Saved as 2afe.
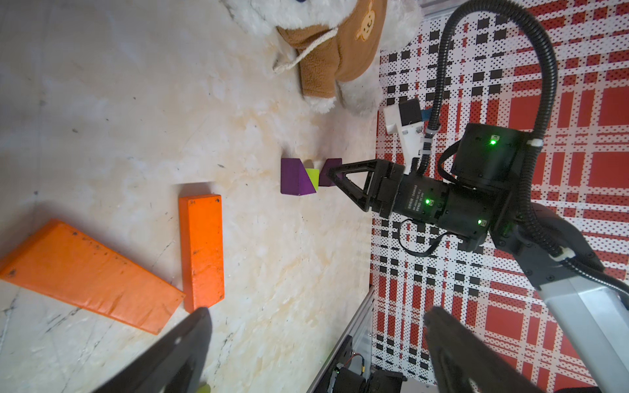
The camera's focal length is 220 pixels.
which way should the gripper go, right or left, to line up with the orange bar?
left

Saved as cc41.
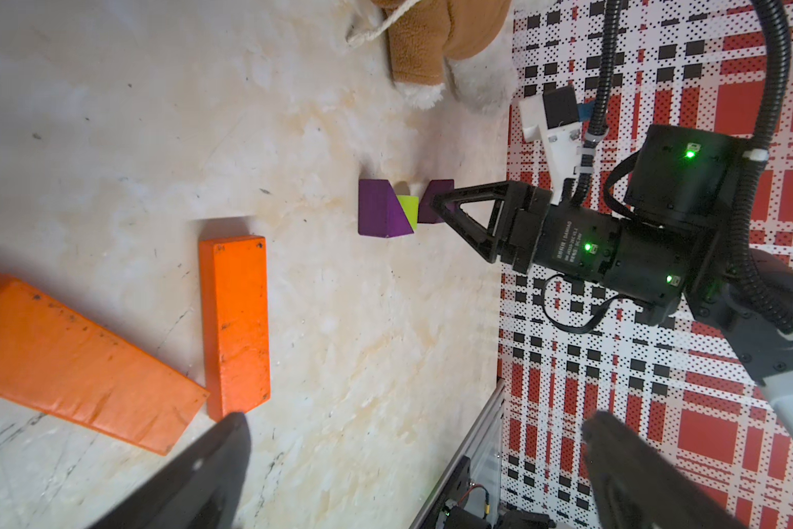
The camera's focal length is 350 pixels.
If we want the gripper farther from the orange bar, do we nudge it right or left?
right

